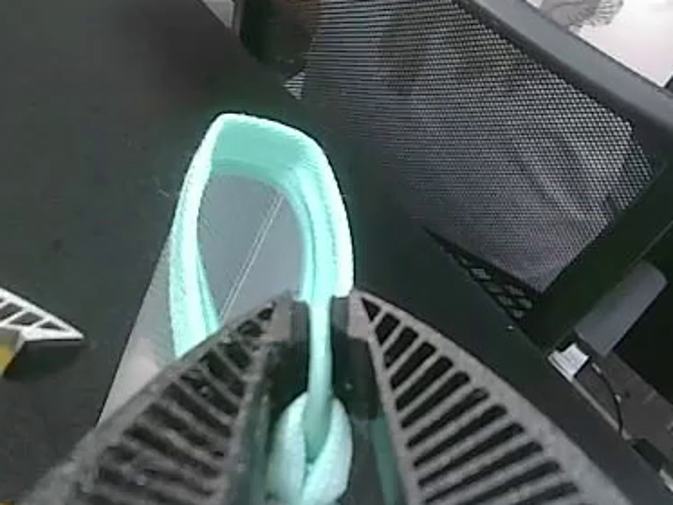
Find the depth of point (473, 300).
21.7 inches.
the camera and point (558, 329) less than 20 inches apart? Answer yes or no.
No.
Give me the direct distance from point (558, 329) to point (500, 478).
27.5 inches.
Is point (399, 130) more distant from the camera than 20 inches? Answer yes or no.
Yes.
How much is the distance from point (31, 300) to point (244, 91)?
10.2 inches.
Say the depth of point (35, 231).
17.4 inches.
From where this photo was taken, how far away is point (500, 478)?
3.6 inches.
